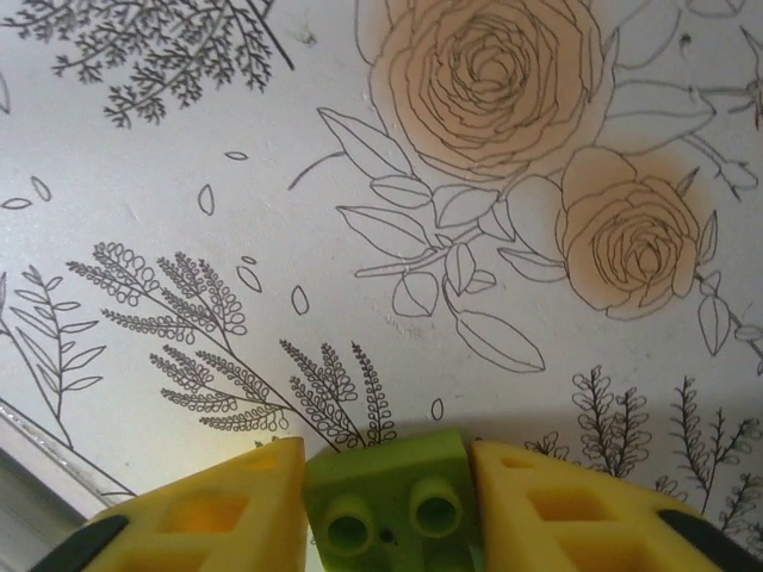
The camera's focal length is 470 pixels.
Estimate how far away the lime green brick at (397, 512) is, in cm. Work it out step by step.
Real size ≈ 3.1 cm
Opposite edges: (311, 528), (475, 498)
Size in pixels = √((475 − 311)² + (528 − 498)²) = 167 px
Depth = focal length × real size / size in pixels = 470 × 3.1 / 167 = 8.7 cm
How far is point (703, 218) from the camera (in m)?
0.086
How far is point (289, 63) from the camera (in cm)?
8.0
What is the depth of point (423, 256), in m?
0.086
